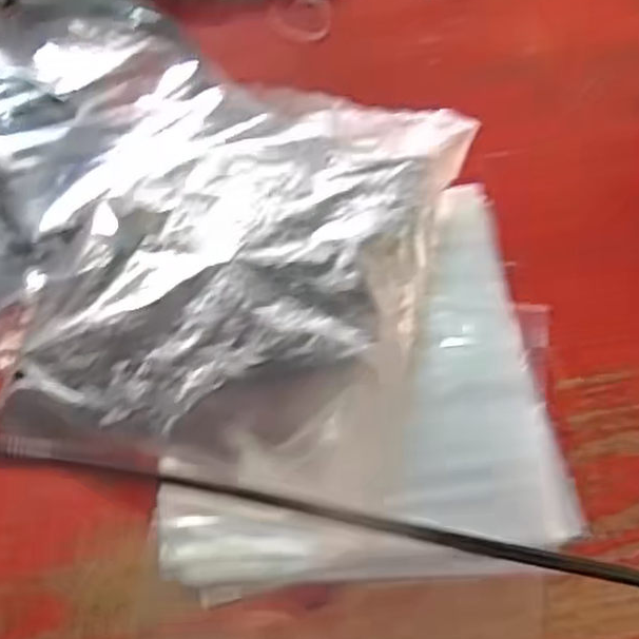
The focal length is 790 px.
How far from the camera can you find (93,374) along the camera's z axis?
521 millimetres

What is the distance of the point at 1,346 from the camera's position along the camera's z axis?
573 mm

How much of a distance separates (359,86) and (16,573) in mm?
506

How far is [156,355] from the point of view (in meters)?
0.523

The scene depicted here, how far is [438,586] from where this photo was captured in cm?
49.8

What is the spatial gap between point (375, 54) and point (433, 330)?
0.299 metres

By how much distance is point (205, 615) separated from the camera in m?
0.478

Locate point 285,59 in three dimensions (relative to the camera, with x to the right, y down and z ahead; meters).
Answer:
(-0.036, -0.229, 0.767)

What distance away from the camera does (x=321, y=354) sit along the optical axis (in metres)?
0.508

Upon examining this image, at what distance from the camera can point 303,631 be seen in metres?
0.484

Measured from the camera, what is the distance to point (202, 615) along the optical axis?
478mm

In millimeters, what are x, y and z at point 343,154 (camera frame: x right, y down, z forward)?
(14, -121, 641)

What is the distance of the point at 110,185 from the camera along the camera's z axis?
0.627 metres

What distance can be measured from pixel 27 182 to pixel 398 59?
354 millimetres

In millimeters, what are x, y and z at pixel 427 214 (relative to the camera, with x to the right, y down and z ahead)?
(76, -72, 615)

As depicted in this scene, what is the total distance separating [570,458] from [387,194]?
0.751 ft

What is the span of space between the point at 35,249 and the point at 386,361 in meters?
0.277

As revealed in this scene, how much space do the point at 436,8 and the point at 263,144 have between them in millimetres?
270
